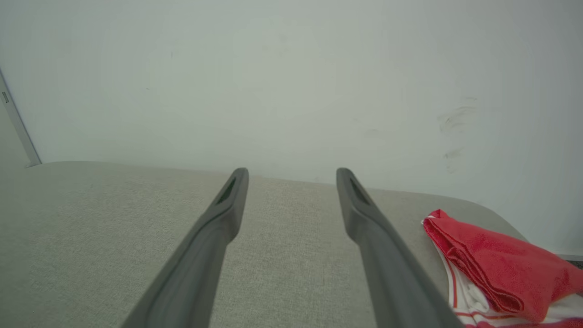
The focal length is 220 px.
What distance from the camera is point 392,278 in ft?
0.20

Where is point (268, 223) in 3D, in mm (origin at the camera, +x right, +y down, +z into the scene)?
(-34, 96, 340)

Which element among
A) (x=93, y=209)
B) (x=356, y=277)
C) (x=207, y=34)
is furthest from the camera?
(x=207, y=34)

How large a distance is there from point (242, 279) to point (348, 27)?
54.3 centimetres

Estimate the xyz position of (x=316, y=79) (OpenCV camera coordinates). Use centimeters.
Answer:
(6.6, -20.6, 56.3)

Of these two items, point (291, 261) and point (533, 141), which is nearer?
point (291, 261)

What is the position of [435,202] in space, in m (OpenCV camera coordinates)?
(0.280, 0.081, 0.427)

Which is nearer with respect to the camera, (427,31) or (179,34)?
(427,31)

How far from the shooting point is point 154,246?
295mm

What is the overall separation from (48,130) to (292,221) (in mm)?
1058

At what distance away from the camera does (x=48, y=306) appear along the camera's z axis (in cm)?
21.6

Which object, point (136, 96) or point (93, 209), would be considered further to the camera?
point (136, 96)

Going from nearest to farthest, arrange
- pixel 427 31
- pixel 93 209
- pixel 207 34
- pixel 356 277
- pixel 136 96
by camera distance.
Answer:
pixel 356 277, pixel 93 209, pixel 427 31, pixel 207 34, pixel 136 96

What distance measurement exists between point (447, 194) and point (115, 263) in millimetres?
741

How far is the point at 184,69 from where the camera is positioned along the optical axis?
2.013 feet

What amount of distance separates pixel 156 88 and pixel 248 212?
523 millimetres

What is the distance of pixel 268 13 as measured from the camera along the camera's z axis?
0.53 metres

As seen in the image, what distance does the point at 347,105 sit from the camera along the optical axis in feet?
1.88

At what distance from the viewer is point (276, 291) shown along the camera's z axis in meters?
0.24

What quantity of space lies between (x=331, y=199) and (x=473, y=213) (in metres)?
0.26

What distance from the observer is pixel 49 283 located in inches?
9.45

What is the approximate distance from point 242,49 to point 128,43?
0.34 meters

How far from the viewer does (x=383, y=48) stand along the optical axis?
20.17 inches
